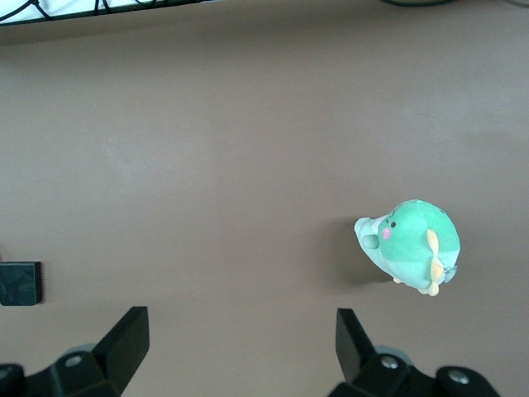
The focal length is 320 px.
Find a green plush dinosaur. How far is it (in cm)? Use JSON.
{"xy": [412, 245], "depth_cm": 42.2}
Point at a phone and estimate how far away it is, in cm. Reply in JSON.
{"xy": [19, 282], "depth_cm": 61.4}
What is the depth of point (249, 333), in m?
0.617
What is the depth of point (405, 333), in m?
0.604
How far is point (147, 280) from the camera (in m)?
0.620
